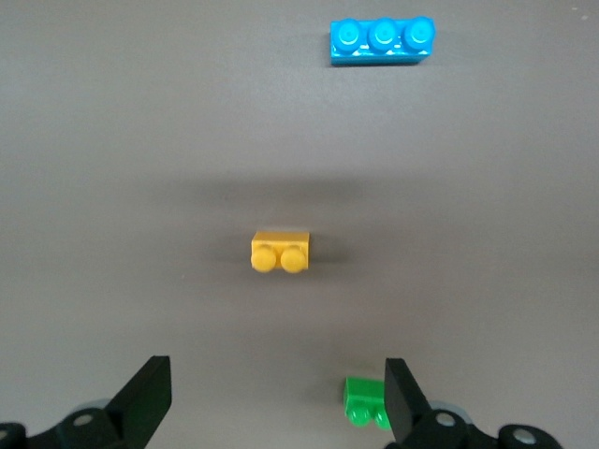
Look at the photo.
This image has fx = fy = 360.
To be aimed dead at the block at (381, 41), I should move in my camera view up.
Compared with the jaws, the block at (381, 41) is off to the right.
The forward distance from the fingertips along the gripper's pointing direction to the block at (381, 41) is 6.9 inches.
